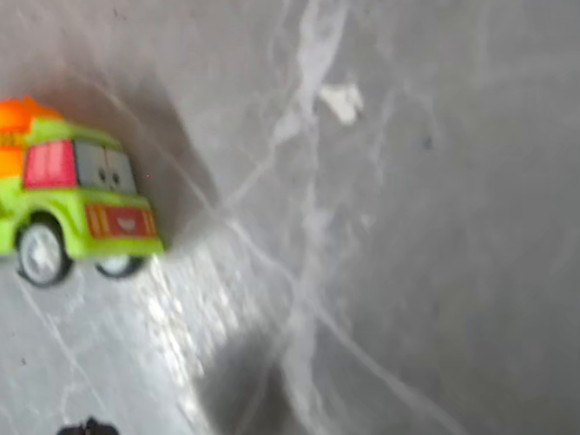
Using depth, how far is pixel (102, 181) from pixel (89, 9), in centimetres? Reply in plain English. Taking depth into account, pixel (102, 181) and pixel (89, 9) are 4.4 centimetres apart.
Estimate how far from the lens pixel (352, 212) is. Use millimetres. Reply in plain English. Pixel (352, 212) has a depth from the camera of 114 millimetres.
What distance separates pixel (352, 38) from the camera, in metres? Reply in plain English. The depth of pixel (352, 38) is 0.112 metres.
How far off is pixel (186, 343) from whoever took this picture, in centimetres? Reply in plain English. Pixel (186, 343) appears at a camera distance of 12.3 centimetres.
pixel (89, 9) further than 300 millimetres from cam no
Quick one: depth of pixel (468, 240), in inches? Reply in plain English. Pixel (468, 240) sits 4.3 inches from the camera.
